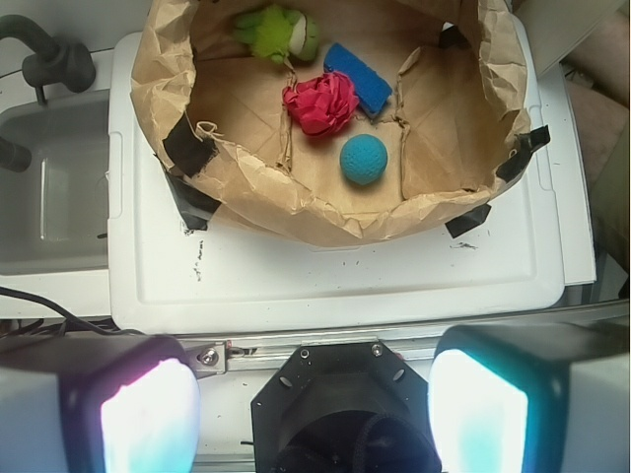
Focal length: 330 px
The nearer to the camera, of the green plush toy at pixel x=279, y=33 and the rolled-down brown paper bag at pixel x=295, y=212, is the rolled-down brown paper bag.
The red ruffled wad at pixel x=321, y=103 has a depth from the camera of 259 mm.
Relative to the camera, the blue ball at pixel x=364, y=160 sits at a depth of 268 mm.
